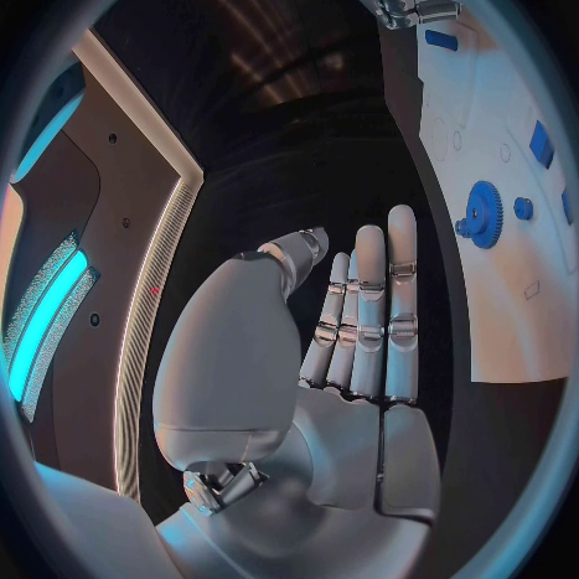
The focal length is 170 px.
What's the camera depth reading for the spot at (186,258)? A rough figure will do. Tell me briefly. Answer: Looks like 1.26m.
Roughly how far is the spot at (268,123) from the spot at (346,113) in the actual scene? A rough figure will do. Tell me briefly. Answer: Somewhere around 0.75m.
Along the viewing direction, how far away is the spot at (237,244)? A rough figure will do. Tell me briefly. Answer: 1.04m, roughly.
Say the depth of the spot at (268,123). A rough figure will do. Tell me briefly. Answer: Around 1.33m.
Is the camera closer to the spot at (375,129) than to the spot at (346,113)? Answer: Yes.
What's the distance between the spot at (375,129) and the spot at (186,258)? A rough figure will do. Answer in a sentence. Answer: The distance is about 1.65m.
